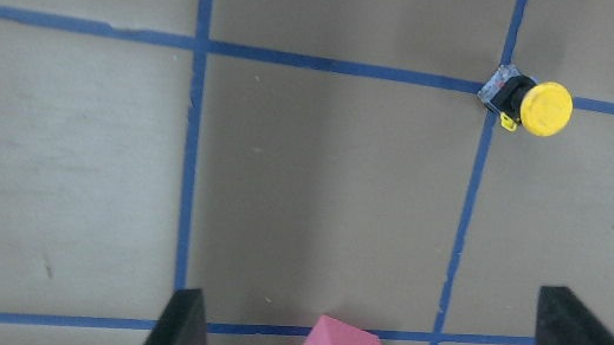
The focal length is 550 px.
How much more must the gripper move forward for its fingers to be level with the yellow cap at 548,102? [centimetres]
Looks like 23.9 centimetres.
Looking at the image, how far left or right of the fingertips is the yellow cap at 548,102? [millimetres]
134 millimetres right, approximately.
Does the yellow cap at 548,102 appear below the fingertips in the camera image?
No.
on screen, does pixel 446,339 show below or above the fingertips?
Pixel 446,339 appears below the fingertips in the 2D image.
